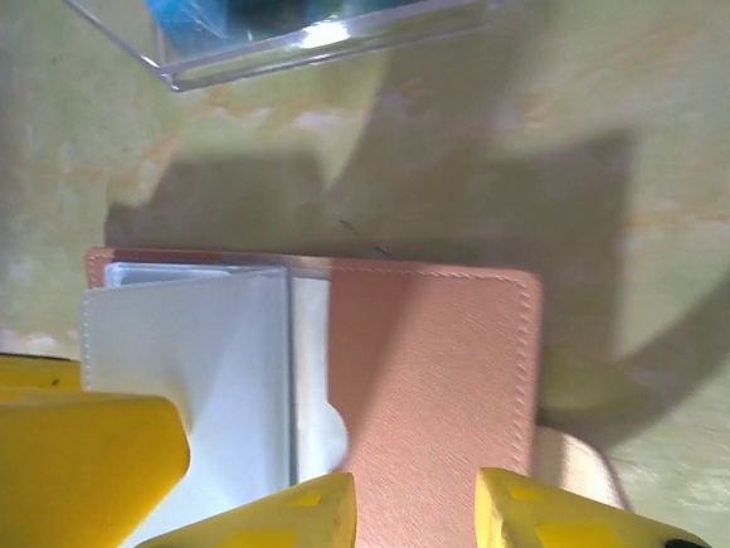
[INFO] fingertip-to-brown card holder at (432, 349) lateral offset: right by 0.2 inches
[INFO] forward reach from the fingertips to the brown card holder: 1.5 inches
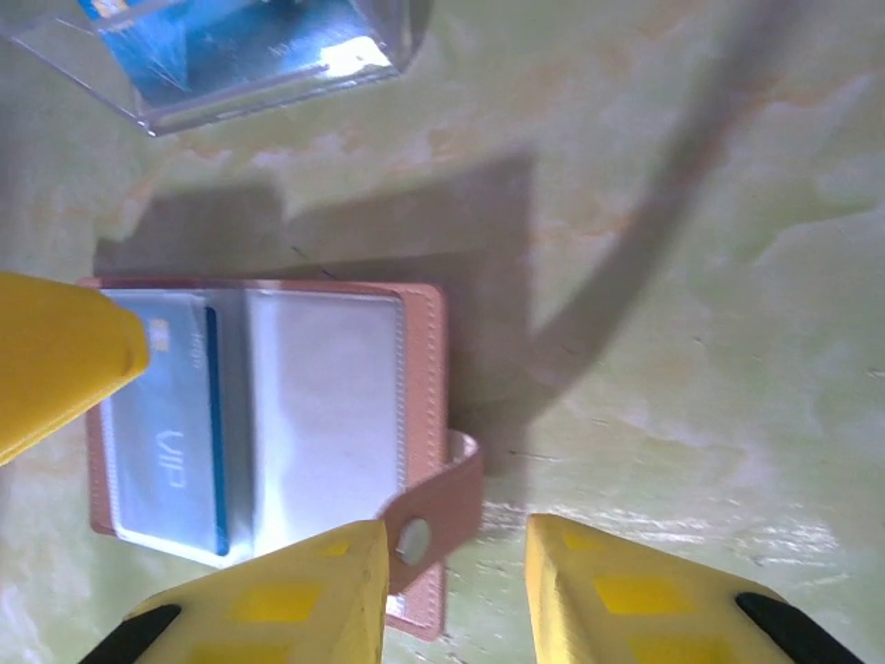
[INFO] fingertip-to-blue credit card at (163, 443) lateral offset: left by 4.0 inches
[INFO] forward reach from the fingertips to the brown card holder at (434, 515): 1.0 inches
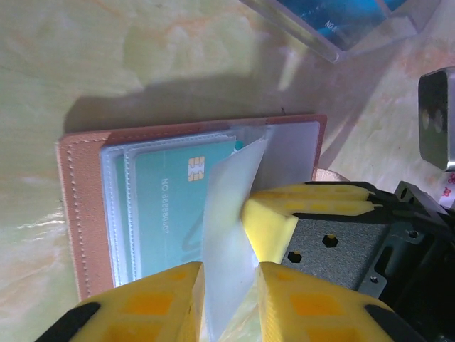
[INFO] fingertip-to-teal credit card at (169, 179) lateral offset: left by 1.0 inches
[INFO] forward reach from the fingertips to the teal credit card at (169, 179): 1.3 inches
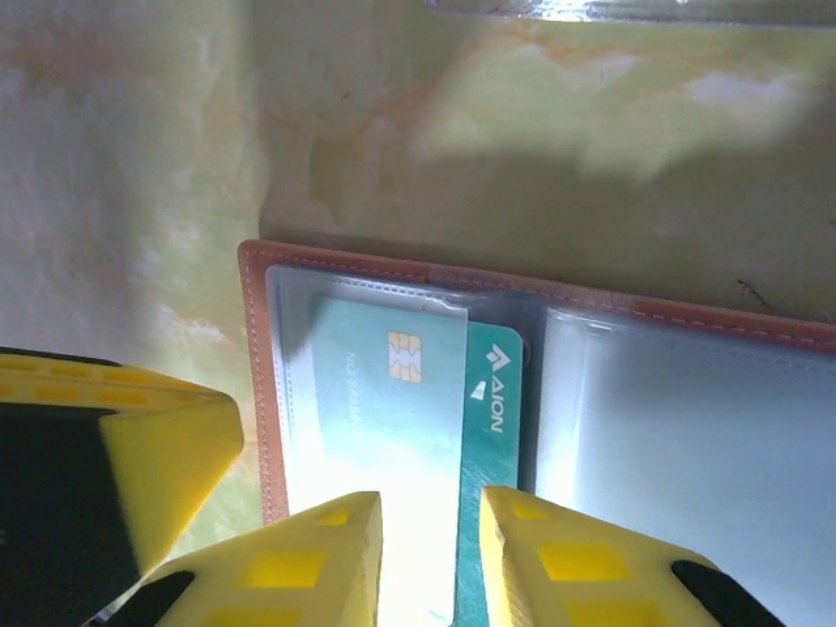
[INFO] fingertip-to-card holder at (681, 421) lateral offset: right by 1.7 inches
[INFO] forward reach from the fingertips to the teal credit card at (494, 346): 0.8 inches
